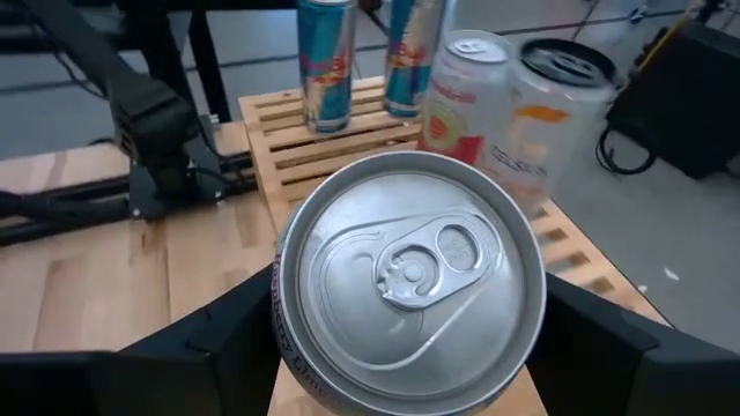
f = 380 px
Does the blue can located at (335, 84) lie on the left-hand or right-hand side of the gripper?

Left.

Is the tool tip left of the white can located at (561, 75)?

Yes.

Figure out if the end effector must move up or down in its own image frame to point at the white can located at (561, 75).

Up.

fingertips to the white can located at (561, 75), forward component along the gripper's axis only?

Approx. 12 cm.

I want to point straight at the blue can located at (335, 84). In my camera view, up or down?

Up.

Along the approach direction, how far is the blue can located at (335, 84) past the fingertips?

Approx. 28 cm.

